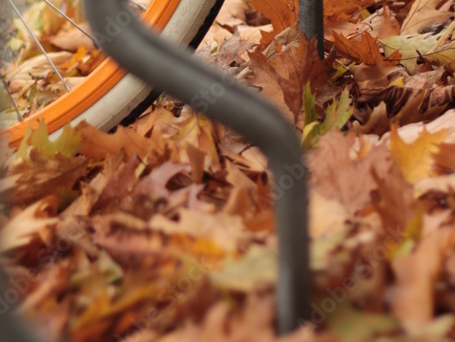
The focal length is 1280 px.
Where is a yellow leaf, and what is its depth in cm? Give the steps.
Location: (416, 154)
Opposite edges: (398, 165), (445, 133)
Apparent size = √((445 − 398)² + (165 − 133)²) = 57 px
Actual size ≈ 4.8 cm
Distance from the camera = focal length × actual size / apparent size = 1280 × 4.8 / 57 = 107.8 cm
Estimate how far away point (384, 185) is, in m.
1.012
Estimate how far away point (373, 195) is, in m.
1.018
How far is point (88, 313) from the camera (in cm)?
97.9
